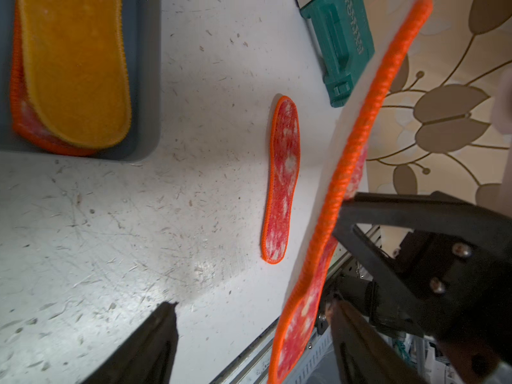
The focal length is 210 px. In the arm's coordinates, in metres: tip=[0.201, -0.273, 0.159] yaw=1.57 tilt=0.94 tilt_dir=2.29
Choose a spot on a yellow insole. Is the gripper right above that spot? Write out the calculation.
Yellow insole: at (76, 76)
Going straight down, the gripper lands at: (142, 261)
Error right in the image ≈ -0.057 m
Error up in the image ≈ 0.134 m
Image right, in the arm's axes = (cos(yaw), sin(yaw)) = (cos(1.57), sin(1.57)) = (0.001, 1.000)
Image up, in the arm's axes = (-sin(yaw), cos(yaw)) = (-1.000, 0.001)
Move = error right × image right + error up × image up = -0.057 × (0.001, 1.000) + 0.134 × (-1.000, 0.001) = (-0.134, -0.057) m
Goal = tip + move = (0.201, -0.273) + (-0.134, -0.057) = (0.067, -0.330) m
Length of the move = √((-0.134)² + (-0.057)²) = 0.146 m
Lined up (within 0.02 m)? 0.146 ≥ 0.02, so no
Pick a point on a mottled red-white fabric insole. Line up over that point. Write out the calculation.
Mottled red-white fabric insole: at (285, 151)
Going straight down, the gripper lands at: (142, 261)
Error right in the image ≈ 0.198 m
Error up in the image ≈ 0.131 m
Image right, in the arm's axes = (cos(yaw), sin(yaw)) = (cos(1.57), sin(1.57)) = (0.001, 1.000)
Image up, in the arm's axes = (-sin(yaw), cos(yaw)) = (-1.000, 0.001)
Move = error right × image right + error up × image up = 0.198 × (0.001, 1.000) + 0.131 × (-1.000, 0.001) = (-0.131, 0.198) m
Goal = tip + move = (0.201, -0.273) + (-0.131, 0.198) = (0.070, -0.075) m
Length of the move = √((-0.131)² + 0.198²) = 0.237 m
Lined up to begin with (within 0.02 m)? 0.237 ≥ 0.02, so no
